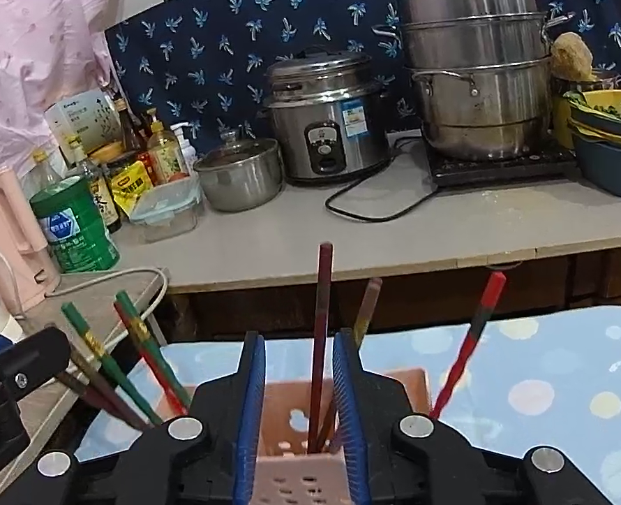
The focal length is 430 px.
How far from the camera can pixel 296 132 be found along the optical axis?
0.841 metres

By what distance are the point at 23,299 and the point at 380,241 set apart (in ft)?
2.002

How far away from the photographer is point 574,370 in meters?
0.377

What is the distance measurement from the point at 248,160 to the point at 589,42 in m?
0.843

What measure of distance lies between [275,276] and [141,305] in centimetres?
20.2

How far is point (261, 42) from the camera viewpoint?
3.323 ft

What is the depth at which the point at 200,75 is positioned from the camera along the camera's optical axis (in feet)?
3.593

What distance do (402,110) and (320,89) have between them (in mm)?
334

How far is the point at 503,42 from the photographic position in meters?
0.597

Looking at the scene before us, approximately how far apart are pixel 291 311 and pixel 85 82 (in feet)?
2.868

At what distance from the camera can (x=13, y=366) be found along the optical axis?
0.117 m

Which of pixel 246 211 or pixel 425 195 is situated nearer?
pixel 425 195

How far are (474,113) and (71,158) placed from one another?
3.149 feet

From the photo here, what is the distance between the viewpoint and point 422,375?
26.1 cm

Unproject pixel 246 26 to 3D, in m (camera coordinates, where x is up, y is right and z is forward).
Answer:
(0.575, -0.161, 0.992)

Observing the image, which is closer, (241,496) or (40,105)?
(241,496)

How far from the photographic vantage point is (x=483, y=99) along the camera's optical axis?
64.7 cm

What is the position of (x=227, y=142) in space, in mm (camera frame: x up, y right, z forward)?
(231, -173, 880)

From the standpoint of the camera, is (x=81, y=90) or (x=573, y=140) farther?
(x=81, y=90)

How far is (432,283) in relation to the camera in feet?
2.257

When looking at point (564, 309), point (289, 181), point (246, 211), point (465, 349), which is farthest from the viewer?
point (289, 181)

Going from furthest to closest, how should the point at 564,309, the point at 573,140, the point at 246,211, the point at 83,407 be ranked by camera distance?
the point at 246,211
the point at 564,309
the point at 573,140
the point at 83,407

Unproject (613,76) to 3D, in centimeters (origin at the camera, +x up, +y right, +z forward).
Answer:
(39.2, 69.5, 74.7)
